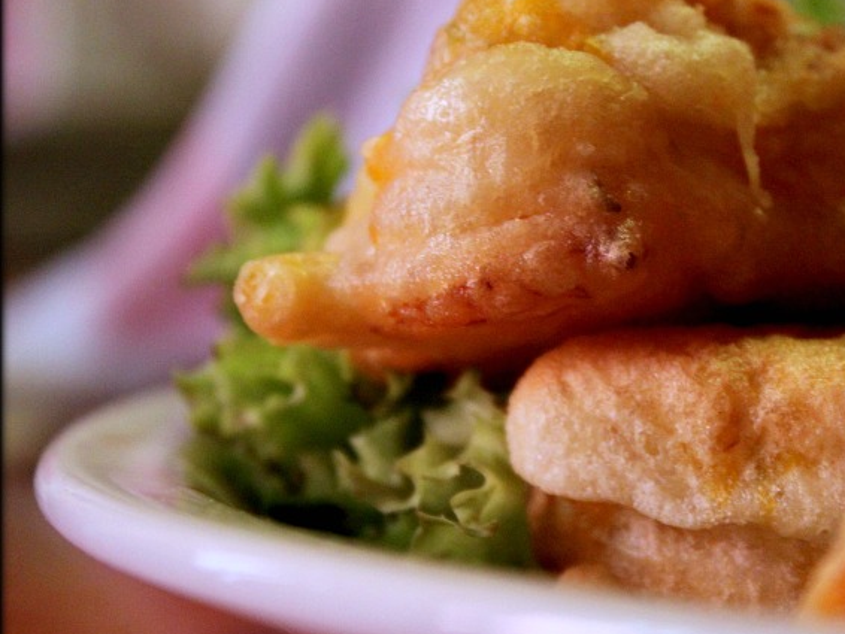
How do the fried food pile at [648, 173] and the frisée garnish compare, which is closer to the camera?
the fried food pile
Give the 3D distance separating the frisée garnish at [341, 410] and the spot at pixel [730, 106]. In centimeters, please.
6 cm
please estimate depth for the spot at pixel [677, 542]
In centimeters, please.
15 cm
